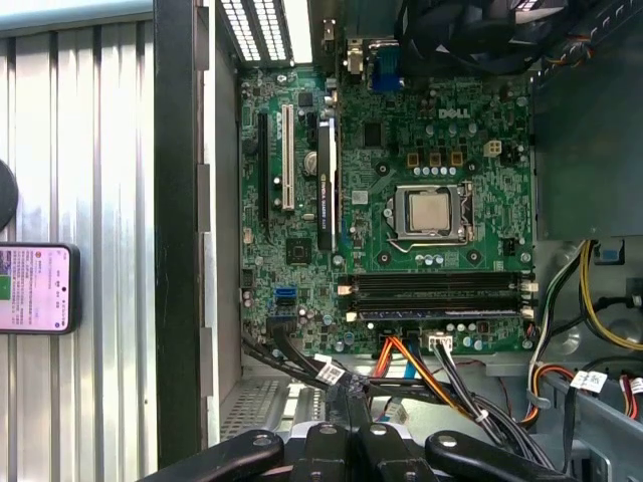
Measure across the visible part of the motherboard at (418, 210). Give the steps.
True size ≈ 24.6 cm
Edges: (241, 210), (531, 210)
Size in pixels = 531 − 241 = 290 px
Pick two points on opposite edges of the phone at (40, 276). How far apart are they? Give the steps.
True size ≈ 7.9 cm
Edges: (40, 243), (40, 333)
Size in pixels = 333 − 243 = 90 px
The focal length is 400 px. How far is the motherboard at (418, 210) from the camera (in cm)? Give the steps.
Distance = focal length × true size ÷ size in pixels = 400 × 24.6 ÷ 290 = 33.9 cm
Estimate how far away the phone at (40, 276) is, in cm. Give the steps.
Distance = focal length × true size ÷ size in pixels = 400 × 7.9 ÷ 90 = 35.1 cm
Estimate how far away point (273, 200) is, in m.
0.335
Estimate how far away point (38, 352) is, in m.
0.357
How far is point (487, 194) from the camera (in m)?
0.334
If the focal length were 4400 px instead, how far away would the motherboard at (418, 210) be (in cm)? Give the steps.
Distance = focal length × true size ÷ size in pixels = 4400 × 24.6 ÷ 290 = 373.2 cm
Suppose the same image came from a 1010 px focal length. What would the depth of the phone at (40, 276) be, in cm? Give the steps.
Distance = focal length × true size ÷ size in pixels = 1010 × 7.9 ÷ 90 = 88.7 cm
